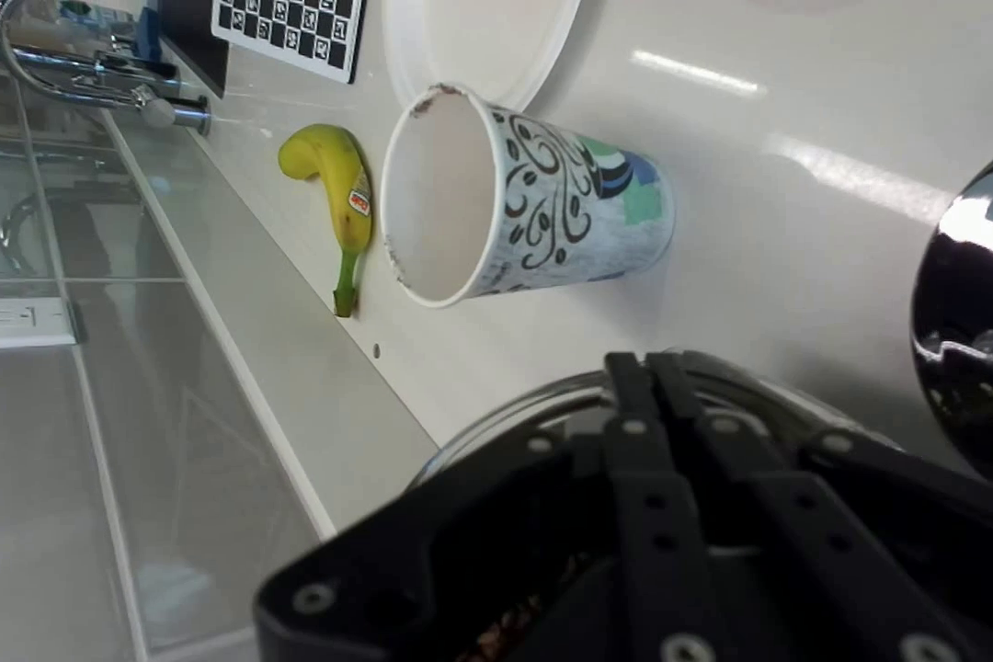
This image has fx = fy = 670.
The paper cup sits 0.253 metres from the camera.
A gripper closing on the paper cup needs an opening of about 0.071 metres.
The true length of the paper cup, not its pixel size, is 0.122 metres.
